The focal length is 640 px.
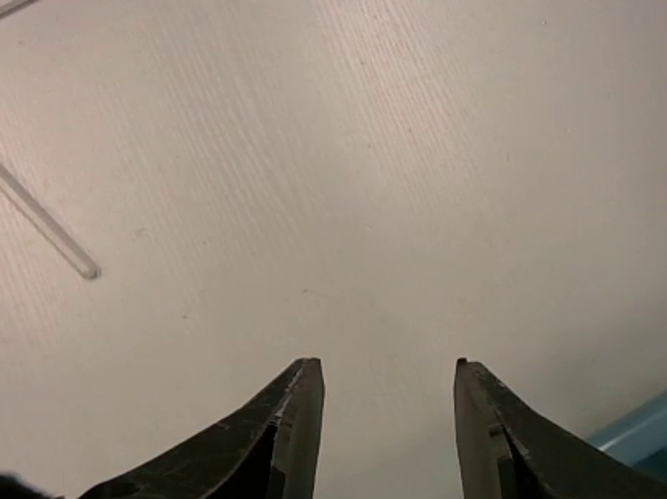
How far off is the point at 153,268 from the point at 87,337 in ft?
0.174

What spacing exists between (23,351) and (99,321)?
0.045 m

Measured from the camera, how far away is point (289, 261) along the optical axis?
365 millimetres

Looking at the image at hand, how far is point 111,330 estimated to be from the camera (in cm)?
36.3

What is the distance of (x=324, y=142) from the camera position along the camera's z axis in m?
0.372

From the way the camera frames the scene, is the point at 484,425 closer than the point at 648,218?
Yes

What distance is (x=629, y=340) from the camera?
1.163ft

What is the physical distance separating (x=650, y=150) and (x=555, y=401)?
160 mm

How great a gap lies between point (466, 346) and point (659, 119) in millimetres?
179

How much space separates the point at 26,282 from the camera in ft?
1.205

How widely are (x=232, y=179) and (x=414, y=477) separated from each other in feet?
0.651

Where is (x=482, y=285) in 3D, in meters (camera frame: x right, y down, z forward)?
(0.086, 0.021, 0.360)

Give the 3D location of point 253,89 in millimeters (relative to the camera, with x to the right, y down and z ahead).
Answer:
(-45, -92, 376)

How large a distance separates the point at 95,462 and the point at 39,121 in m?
0.195

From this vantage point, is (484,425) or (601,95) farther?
(601,95)

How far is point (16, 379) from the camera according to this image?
0.362 meters

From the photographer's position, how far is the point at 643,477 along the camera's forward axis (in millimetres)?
74

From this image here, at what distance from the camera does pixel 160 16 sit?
38.2 cm

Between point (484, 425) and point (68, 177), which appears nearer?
point (484, 425)

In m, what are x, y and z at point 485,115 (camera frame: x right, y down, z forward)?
(0.089, -0.079, 0.371)

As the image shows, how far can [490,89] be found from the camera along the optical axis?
1.222ft
